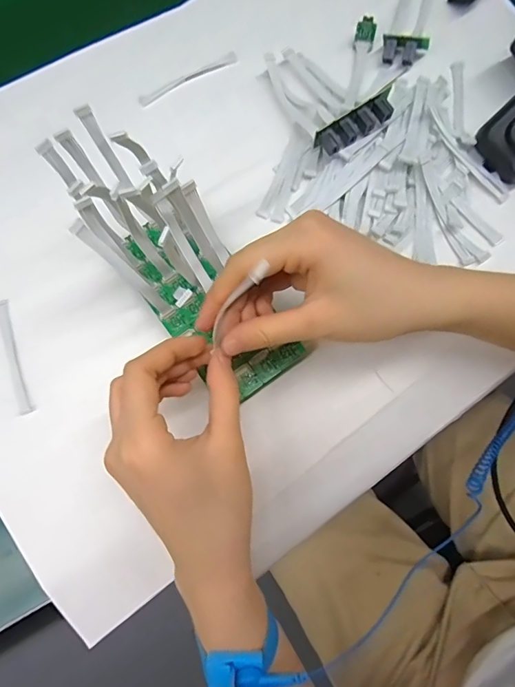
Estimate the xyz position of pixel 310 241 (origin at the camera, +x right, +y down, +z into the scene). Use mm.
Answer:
(27, -52, 223)

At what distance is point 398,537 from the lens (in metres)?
0.47

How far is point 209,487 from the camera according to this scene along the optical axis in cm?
22.3

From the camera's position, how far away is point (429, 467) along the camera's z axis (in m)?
0.54

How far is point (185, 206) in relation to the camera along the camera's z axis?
254mm

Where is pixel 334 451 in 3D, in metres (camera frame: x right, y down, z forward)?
(0.055, 0.076, 0.312)

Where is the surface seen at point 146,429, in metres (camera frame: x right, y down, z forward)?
(-0.054, 0.042, 0.213)

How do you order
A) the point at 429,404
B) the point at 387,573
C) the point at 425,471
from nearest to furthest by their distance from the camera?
the point at 429,404
the point at 387,573
the point at 425,471

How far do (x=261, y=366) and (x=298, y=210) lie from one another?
12.8 centimetres

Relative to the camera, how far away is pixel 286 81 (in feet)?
1.19

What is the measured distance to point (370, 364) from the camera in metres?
0.31

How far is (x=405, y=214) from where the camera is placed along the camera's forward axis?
329mm

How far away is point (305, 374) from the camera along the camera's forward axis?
12.21 inches

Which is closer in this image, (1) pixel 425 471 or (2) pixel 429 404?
(2) pixel 429 404

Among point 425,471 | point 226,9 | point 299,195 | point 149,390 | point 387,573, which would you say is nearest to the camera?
point 149,390

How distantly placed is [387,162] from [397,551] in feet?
1.24

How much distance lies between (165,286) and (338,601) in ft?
1.08

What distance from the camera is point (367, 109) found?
32.8 centimetres

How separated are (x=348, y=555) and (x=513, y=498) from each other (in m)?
0.18

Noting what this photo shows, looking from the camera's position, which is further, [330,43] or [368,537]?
[368,537]

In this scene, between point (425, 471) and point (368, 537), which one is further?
point (425, 471)

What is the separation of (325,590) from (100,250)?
365 mm

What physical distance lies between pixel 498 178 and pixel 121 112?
1.012 ft
